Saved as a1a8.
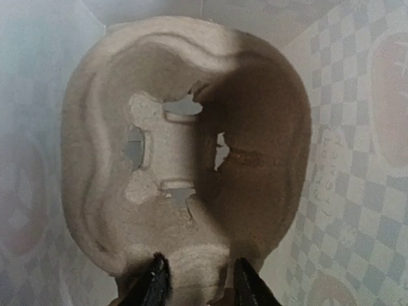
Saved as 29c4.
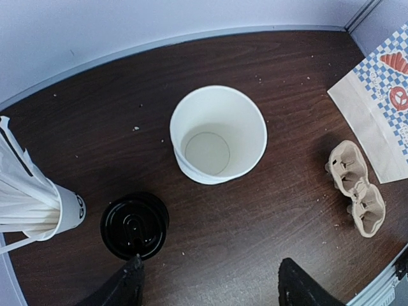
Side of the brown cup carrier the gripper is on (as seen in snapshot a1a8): right
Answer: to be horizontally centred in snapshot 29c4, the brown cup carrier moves left.
